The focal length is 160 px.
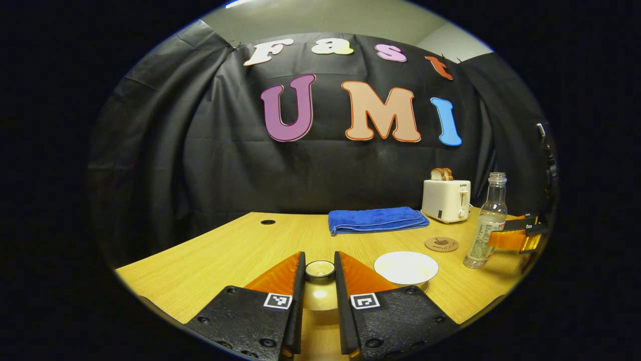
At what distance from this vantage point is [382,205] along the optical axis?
623 mm

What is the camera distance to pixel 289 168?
65.3 cm

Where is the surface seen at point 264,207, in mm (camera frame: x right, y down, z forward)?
(-244, 124, 673)

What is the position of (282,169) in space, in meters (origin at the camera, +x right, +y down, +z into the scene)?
(-0.155, -0.066, 0.654)

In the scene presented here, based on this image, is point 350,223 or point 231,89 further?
point 231,89

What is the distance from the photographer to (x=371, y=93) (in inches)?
21.78

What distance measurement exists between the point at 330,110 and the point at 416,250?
61.8cm

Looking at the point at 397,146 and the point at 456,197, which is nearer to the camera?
the point at 456,197

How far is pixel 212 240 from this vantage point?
313 millimetres

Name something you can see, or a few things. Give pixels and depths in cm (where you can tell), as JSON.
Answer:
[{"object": "bottle", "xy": [486, 225]}, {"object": "coaster", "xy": [441, 244], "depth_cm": 26.4}, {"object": "lid", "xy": [319, 271], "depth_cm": 11.1}]

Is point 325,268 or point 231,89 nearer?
point 325,268

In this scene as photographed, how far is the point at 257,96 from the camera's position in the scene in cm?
60.6

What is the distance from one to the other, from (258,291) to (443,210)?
0.559 m

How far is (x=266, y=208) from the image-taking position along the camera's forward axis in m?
0.674

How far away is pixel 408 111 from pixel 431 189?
38.8 centimetres

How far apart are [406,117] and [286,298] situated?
0.745 m

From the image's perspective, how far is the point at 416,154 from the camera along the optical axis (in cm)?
57.7

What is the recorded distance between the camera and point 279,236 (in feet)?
1.328
